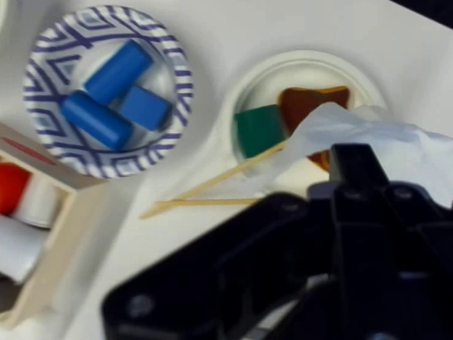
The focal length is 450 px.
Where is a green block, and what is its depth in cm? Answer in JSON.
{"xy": [258, 122], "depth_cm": 38.5}
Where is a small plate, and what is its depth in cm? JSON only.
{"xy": [87, 35], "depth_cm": 40.9}
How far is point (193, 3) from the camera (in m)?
0.422
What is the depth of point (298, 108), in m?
0.397
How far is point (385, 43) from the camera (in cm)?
40.9
